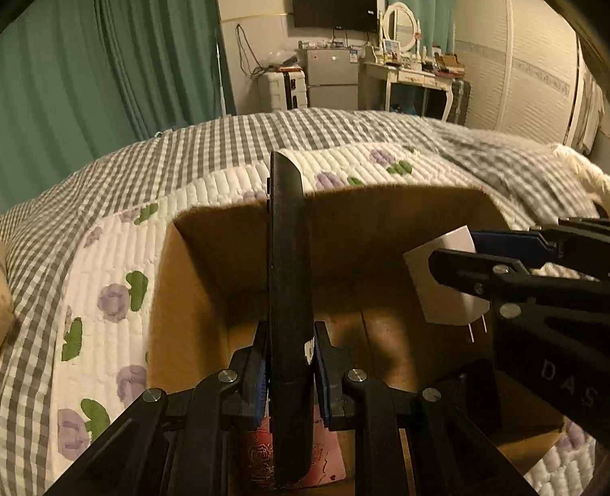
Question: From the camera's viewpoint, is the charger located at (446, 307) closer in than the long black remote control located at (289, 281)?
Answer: Nope.

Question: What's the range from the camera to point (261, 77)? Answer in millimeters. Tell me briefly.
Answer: About 1508 millimeters from the camera.

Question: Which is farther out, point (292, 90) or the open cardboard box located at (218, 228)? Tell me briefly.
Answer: point (292, 90)

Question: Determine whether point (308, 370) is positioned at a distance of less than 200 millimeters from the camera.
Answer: Yep.

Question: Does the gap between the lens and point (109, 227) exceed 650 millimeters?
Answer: Nope.

